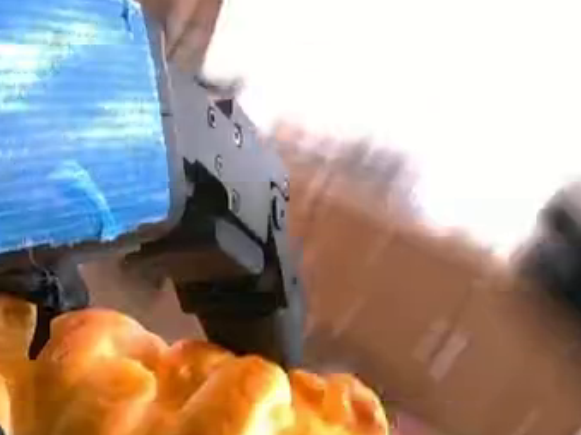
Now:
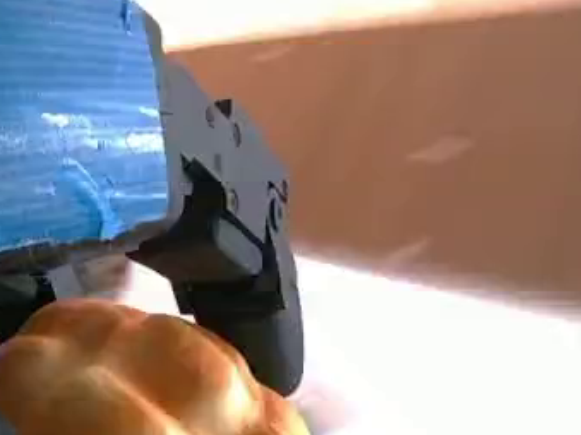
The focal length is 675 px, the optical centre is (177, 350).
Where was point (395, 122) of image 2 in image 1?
out of view
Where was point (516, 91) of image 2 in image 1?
out of view
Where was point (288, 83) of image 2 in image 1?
out of view
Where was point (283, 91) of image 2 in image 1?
out of view
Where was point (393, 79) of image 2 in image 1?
out of view
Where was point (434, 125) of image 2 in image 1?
out of view
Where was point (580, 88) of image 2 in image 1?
out of view
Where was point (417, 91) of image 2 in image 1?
out of view
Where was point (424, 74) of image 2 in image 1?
out of view
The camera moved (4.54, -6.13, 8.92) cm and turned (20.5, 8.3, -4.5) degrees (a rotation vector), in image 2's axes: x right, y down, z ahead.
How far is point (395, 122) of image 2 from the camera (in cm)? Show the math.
Same point in image 1: out of view, so can't triangulate
Depth ~ 203.5 cm
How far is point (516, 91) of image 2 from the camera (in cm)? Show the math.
Same point in image 1: out of view, so can't triangulate
Depth ~ 178.0 cm
